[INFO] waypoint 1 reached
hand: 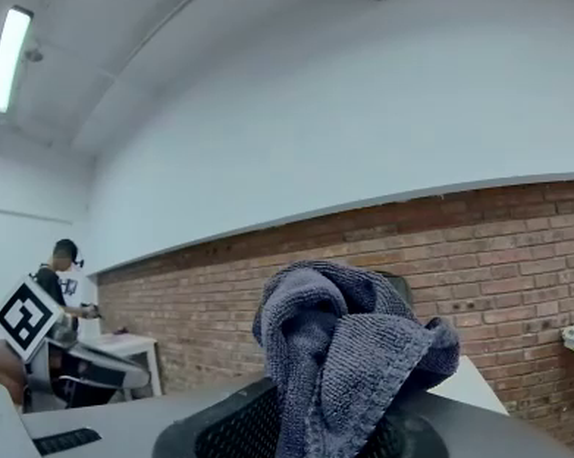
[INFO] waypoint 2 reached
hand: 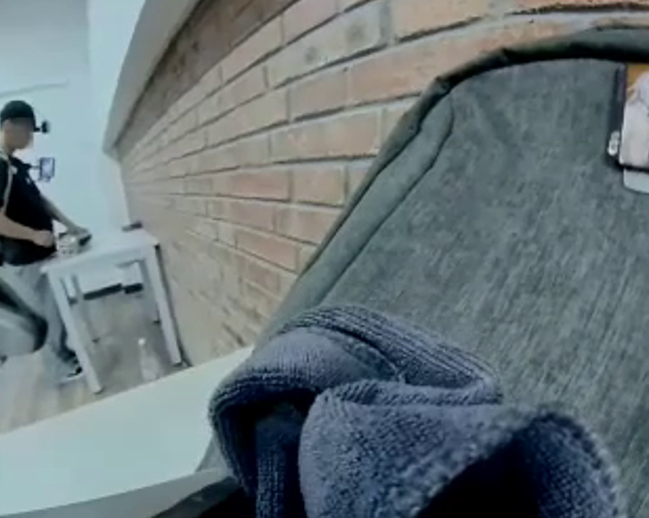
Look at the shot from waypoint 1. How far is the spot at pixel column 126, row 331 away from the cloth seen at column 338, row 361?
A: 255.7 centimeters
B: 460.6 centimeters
A
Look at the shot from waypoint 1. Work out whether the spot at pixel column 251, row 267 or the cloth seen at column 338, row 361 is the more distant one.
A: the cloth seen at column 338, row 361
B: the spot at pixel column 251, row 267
B
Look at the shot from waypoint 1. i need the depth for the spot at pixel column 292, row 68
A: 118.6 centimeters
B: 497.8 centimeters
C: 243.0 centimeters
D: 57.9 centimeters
A
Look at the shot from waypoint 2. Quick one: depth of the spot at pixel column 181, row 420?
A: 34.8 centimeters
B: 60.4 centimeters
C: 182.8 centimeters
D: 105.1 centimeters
A
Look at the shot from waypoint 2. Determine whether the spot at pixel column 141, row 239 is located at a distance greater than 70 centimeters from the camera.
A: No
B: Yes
B
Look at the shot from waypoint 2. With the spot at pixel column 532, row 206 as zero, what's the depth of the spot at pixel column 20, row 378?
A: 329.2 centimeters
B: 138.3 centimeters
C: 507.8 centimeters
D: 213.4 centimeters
B
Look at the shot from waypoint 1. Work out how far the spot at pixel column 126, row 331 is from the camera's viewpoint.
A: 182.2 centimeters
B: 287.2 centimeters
A
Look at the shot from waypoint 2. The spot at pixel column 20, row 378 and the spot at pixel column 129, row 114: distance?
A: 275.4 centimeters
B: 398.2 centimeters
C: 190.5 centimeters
C
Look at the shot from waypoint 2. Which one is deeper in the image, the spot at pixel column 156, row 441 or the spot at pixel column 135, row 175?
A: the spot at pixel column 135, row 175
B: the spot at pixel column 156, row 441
A
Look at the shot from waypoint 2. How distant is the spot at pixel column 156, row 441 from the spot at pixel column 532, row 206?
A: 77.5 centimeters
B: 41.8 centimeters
B
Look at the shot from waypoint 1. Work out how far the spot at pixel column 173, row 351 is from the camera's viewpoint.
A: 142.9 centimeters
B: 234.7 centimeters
A
